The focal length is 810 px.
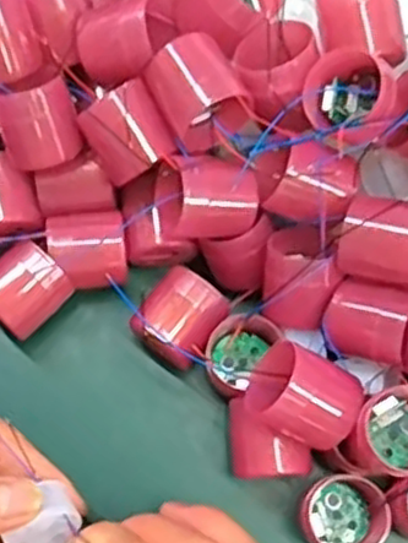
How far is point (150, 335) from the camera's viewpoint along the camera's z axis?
312 millimetres

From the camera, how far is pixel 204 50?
29.1cm

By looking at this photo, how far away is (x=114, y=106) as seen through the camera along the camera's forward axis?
11.65 inches

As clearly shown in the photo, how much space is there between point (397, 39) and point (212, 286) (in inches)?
4.43

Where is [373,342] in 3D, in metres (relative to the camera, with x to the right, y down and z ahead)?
(0.059, 0.025, 0.288)

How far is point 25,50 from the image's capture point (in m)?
0.306

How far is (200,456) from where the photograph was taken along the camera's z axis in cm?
31.7

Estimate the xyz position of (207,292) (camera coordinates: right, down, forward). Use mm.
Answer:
(1, 8, 315)

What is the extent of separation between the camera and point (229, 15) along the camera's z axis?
0.307 metres

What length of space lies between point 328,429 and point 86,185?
0.135 metres

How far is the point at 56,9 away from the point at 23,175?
0.063 metres

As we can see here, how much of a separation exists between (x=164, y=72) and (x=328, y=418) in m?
0.134

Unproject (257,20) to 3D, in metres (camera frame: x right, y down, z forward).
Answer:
(0.019, -0.091, 0.306)

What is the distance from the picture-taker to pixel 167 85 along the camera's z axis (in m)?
0.293

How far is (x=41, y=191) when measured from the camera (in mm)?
321

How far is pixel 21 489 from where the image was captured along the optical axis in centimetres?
25.2
